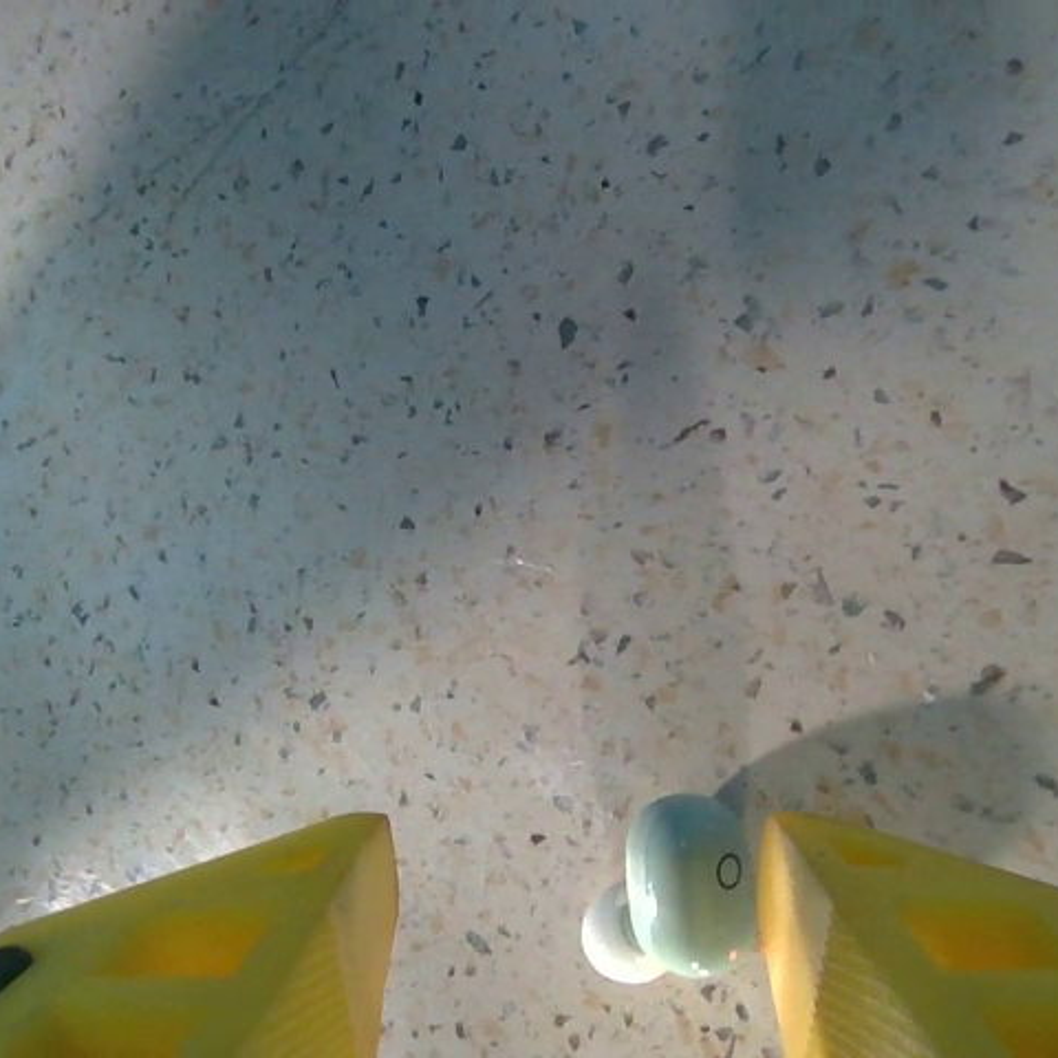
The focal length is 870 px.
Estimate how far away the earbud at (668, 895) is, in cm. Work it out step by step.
True span ≈ 2.0 cm
Edge pixels: (668, 796), (668, 970)
Span in pixels = 970 - 796 = 174 px
Depth = focal length · true span / span in pixels = 870 · 2.0 / 174 = 10.0 cm
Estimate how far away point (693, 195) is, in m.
0.12
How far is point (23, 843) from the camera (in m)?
0.18
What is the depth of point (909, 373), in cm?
10.5
